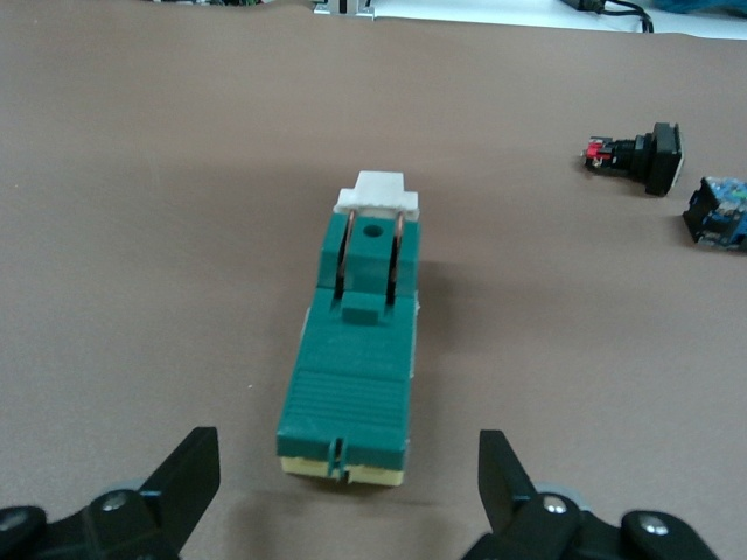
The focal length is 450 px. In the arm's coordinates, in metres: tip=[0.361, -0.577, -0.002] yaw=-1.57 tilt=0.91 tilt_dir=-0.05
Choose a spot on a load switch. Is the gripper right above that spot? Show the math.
Load switch: pixel (356, 373)
Going straight down, the gripper lands at: (348, 455)
Gap right in the image ~ 0.002 m
Gap up in the image ~ 0.021 m
Image right, in the arm's axes = (cos(yaw), sin(yaw)) = (cos(-1.57), sin(-1.57)) = (0.001, -1.000)
Image up, in the arm's axes = (-sin(yaw), cos(yaw)) = (1.000, 0.001)
Move = gap right * image right + gap up * image up = 0.002 * (0.001, -1.000) + 0.021 * (1.000, 0.001) = (0.021, -0.002) m
Target = tip + move = (0.361, -0.577) + (0.021, -0.002) = (0.382, -0.579) m
Distance to move = sqrt(0.021**2 + (-0.002)**2) = 0.021 m
Lined up (within 0.02 m)? 0.021 >= 0.02, so no
